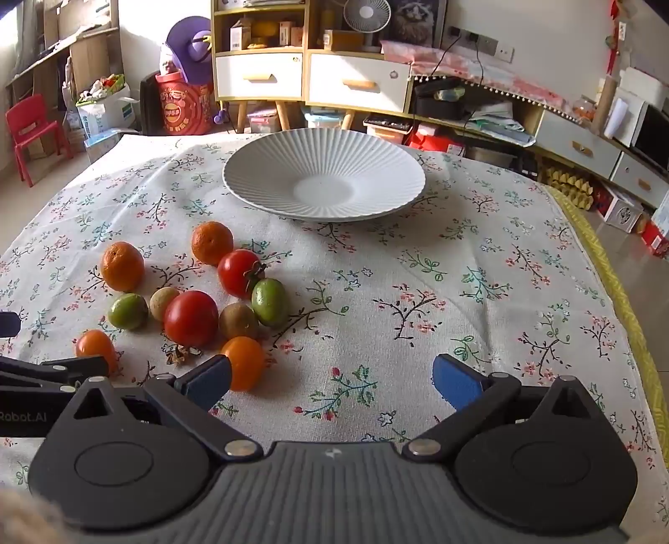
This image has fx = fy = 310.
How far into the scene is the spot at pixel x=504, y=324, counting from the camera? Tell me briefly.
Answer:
21.3 centimetres.
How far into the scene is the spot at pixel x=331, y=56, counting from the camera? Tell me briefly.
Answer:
86.4 centimetres.
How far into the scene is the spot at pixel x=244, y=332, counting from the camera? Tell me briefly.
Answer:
19.1 centimetres.
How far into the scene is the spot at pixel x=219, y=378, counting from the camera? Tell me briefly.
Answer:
10.9 centimetres.
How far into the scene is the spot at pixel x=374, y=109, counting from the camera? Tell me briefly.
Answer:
99.7 centimetres.
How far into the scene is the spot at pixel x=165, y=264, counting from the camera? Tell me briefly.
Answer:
24.5 centimetres.
